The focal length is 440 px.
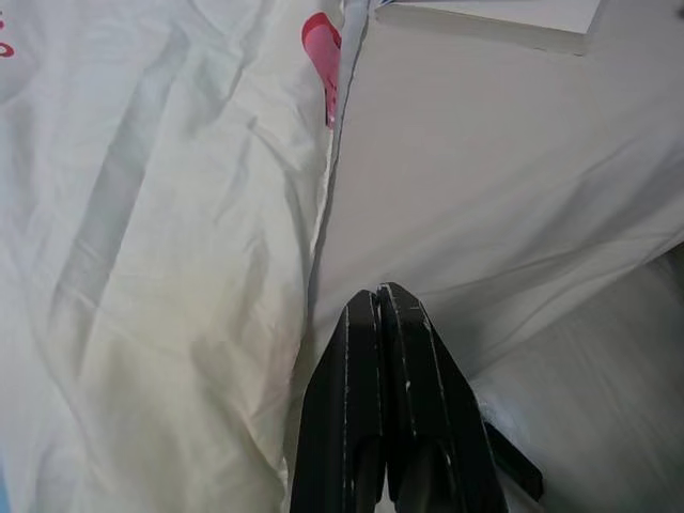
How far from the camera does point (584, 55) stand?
0.264 metres

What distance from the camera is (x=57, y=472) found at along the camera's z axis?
0.179 metres

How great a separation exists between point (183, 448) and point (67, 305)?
0.264 feet

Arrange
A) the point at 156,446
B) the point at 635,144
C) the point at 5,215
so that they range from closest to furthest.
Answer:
the point at 156,446 < the point at 5,215 < the point at 635,144

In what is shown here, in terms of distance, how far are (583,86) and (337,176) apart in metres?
0.154

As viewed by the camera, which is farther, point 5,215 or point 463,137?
point 463,137

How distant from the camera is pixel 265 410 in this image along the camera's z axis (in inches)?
7.71

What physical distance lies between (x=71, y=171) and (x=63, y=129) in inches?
1.25

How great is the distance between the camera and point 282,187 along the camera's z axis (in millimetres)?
217

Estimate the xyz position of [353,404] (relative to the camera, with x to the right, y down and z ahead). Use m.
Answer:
(0.001, 0.023, 0.071)

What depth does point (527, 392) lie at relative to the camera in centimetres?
58.7

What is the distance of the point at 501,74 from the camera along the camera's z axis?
0.271 m

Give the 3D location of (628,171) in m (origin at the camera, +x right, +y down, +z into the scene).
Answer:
(0.157, -0.051, 0.248)

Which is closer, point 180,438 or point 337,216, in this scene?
point 180,438

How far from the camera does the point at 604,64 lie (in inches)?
10.23

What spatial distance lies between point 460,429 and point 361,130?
0.761ft

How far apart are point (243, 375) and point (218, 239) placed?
0.208ft

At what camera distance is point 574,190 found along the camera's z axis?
0.246 meters

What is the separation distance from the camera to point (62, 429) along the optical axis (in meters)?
0.182

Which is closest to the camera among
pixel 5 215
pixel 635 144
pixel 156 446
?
pixel 156 446

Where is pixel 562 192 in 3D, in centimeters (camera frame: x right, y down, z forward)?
(11.9, -3.8, 24.6)

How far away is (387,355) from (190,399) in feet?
0.439
